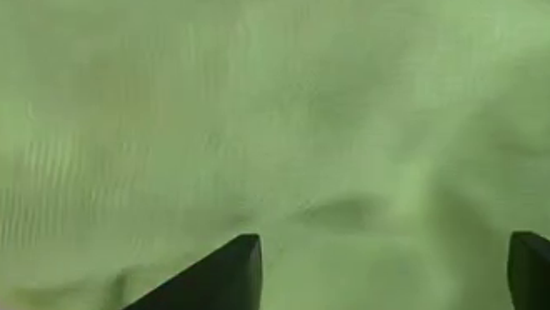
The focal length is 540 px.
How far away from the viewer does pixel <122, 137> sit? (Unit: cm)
I'd estimate 12 cm.
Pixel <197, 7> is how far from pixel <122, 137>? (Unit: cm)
Close to 3 cm.
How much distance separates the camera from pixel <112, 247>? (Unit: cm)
Depth: 14 cm.
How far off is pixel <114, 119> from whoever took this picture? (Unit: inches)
Roughly 5 in from the viewpoint.
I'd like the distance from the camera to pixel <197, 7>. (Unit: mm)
Roughly 109 mm from the viewpoint.
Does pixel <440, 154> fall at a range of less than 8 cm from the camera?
nope
